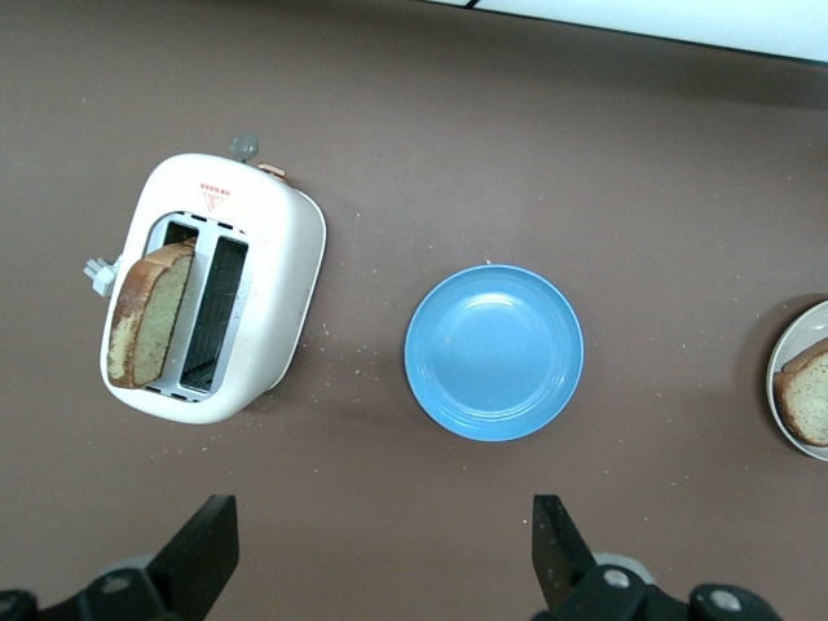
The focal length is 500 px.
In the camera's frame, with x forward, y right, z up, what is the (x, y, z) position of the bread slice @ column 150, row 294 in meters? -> (0.342, -0.184, 0.015)
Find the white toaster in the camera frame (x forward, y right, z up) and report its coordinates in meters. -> (0.398, -0.129, 0.069)
